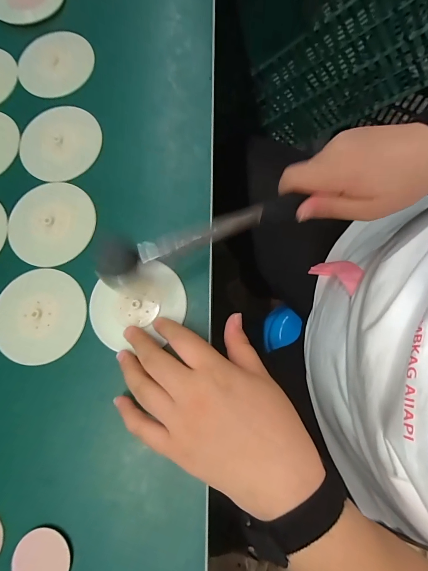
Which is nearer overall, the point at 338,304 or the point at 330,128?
the point at 338,304

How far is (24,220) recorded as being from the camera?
0.296m

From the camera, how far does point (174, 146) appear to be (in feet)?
1.033

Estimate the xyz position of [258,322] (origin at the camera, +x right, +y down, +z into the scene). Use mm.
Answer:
(110, 91, 745)

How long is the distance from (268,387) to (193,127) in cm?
26.3

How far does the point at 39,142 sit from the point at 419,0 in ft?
1.931

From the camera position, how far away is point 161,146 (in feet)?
1.040

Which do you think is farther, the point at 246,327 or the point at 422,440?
the point at 246,327

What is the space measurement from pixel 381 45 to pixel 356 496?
700 mm

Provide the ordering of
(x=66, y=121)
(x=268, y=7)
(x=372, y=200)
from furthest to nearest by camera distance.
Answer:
(x=268, y=7) > (x=66, y=121) > (x=372, y=200)

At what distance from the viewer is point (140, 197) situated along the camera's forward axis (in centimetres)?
30.6

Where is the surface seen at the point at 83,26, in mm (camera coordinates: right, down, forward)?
(-148, -295, 345)

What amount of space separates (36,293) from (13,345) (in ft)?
0.161

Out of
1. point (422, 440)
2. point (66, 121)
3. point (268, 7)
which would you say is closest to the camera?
point (422, 440)

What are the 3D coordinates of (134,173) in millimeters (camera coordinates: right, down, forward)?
(-82, -115, 311)

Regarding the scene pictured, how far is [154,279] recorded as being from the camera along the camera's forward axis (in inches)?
10.97

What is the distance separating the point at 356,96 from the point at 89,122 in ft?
1.934

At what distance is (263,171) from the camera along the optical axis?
20.75 inches

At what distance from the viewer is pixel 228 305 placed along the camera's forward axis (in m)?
0.748

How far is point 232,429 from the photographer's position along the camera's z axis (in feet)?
0.641

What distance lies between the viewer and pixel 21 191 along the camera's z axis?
1.009 feet

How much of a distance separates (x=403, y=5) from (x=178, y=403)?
2.158 ft

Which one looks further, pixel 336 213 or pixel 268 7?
pixel 268 7
